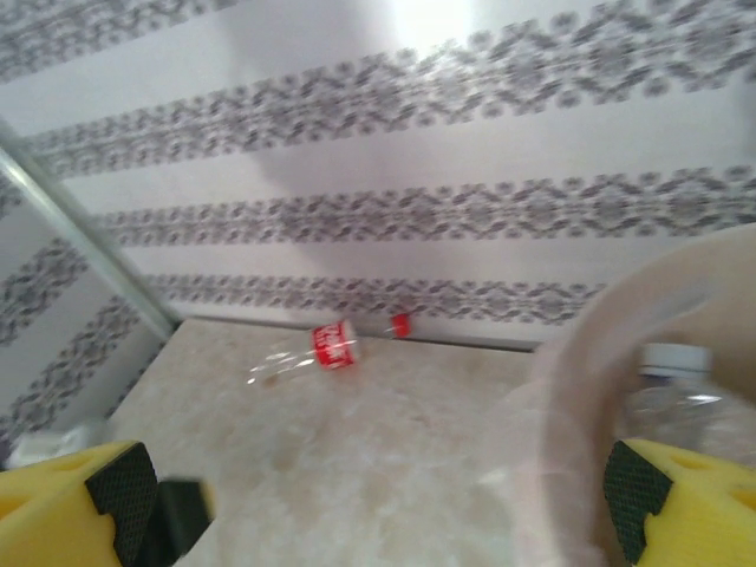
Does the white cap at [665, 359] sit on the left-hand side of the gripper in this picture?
no
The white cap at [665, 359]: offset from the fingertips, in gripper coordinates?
right: 15.7 cm; down: 7.2 cm; forward: 14.1 cm
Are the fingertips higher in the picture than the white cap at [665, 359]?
no
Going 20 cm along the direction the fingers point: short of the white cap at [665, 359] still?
no
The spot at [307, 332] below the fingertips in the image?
no
